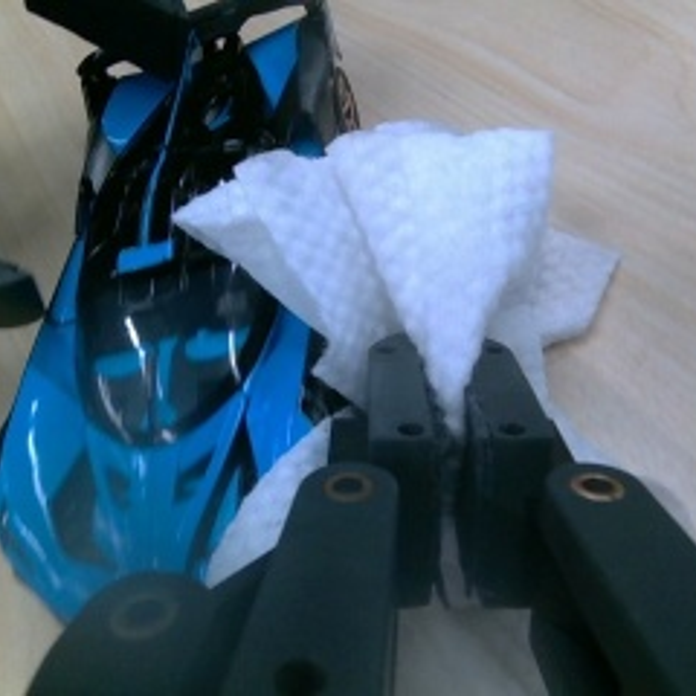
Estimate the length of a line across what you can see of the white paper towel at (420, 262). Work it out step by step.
True size: about 4.7 cm
Edge pixels: (329, 345), (550, 144)
Apparent size = sqrt((550 - 329)^2 + (345 - 144)^2) = 299 px
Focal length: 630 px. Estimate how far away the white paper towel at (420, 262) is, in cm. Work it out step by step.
Distance from the camera = focal length * true size / apparent size = 630 * 4.7 / 299 = 9.9 cm
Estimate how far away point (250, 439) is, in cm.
10.2
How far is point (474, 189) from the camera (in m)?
0.10
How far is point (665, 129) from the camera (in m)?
0.14
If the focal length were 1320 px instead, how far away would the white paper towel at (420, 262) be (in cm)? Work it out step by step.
Distance from the camera = focal length * true size / apparent size = 1320 * 4.7 / 299 = 20.7 cm
